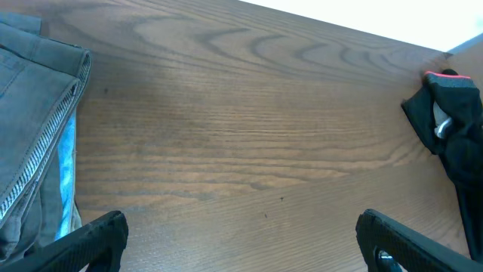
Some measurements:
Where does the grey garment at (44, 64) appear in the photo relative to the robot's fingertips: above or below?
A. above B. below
A
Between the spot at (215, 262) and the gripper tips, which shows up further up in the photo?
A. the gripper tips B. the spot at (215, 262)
A
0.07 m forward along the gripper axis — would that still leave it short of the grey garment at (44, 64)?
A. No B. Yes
B
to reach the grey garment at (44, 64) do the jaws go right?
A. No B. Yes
A
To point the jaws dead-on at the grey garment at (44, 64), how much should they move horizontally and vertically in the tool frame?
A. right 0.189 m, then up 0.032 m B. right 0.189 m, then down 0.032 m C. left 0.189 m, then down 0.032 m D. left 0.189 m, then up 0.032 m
D
